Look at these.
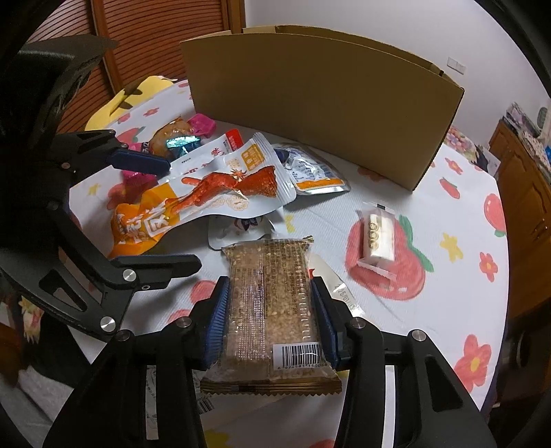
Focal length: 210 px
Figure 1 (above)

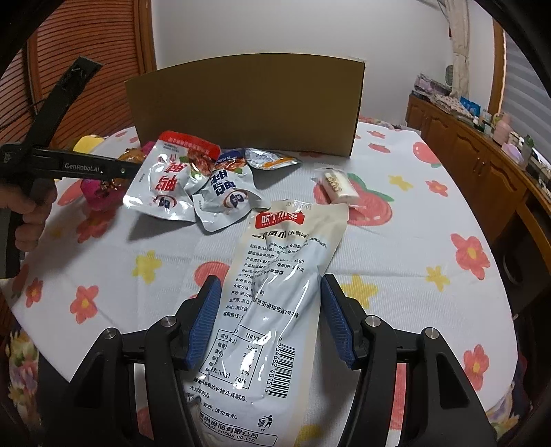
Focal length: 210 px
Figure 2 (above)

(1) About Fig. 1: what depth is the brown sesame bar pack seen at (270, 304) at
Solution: About 93 mm from the camera.
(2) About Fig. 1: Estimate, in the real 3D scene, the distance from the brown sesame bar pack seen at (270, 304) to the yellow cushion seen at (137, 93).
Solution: Looks like 777 mm.
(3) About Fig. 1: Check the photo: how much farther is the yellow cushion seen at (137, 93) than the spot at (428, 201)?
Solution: Close to 334 mm.
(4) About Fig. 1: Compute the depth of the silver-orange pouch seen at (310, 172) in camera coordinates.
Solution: 164 mm or so.
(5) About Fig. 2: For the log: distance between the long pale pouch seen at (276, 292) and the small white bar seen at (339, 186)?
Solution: Somewhere around 118 mm.
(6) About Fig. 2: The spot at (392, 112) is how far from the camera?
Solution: It's 1683 mm away.
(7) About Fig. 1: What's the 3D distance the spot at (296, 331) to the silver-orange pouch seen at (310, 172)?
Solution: Approximately 123 mm.
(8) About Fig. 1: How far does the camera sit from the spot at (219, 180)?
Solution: About 138 mm.
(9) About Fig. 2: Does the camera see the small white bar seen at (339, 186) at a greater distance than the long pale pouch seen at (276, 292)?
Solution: yes
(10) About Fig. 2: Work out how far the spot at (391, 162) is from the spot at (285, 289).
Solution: Close to 242 mm.
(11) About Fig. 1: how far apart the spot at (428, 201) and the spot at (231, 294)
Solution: I'd say 196 mm.
